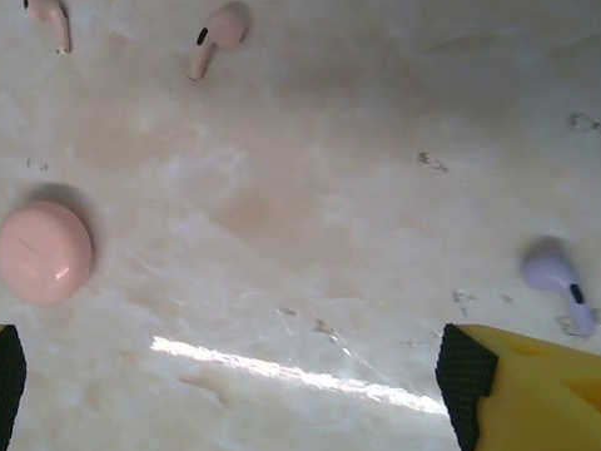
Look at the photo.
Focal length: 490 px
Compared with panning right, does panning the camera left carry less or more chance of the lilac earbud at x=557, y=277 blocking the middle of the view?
Less.
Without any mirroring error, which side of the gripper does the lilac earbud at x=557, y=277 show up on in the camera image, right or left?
Right.
